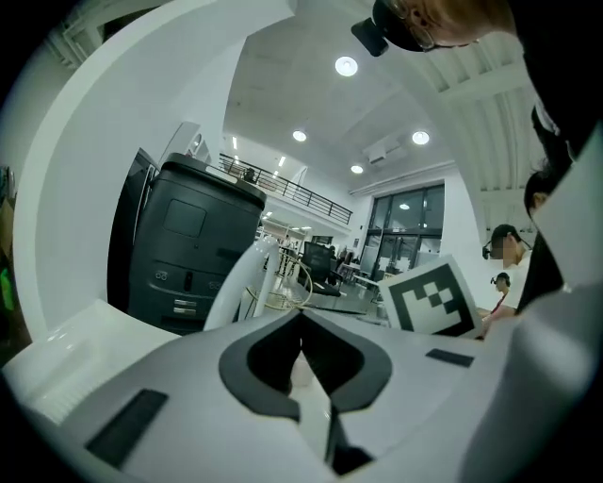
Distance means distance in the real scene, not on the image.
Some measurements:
Tell me the distance between point x=380, y=268 and point x=296, y=219. Reply in plain English.
Answer: From point x=380, y=268 to point x=296, y=219 it is 4.00 m.
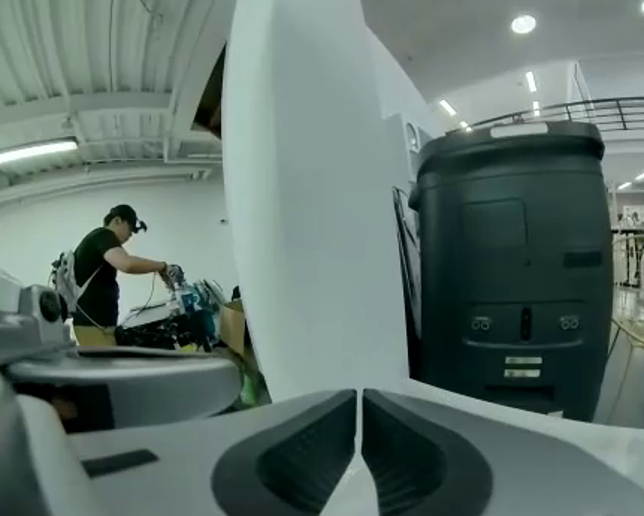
Tell me the distance between point x=336, y=192 and point x=327, y=118. Reply in plain English.
Answer: From point x=336, y=192 to point x=327, y=118 it is 0.12 m.
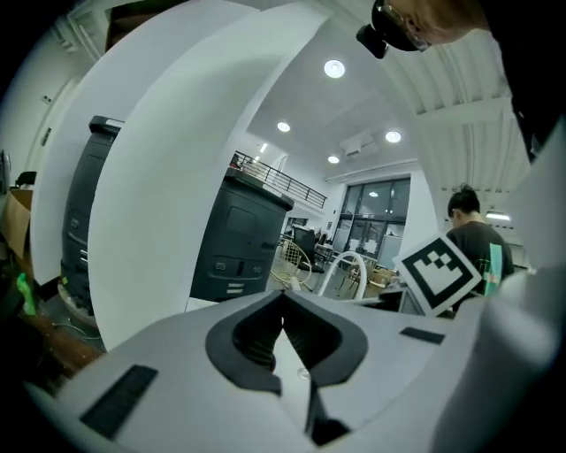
Tell me the distance between point x=329, y=112 and point x=363, y=142. Reply in plain English.
Answer: From point x=329, y=112 to point x=363, y=142 it is 1.73 m.
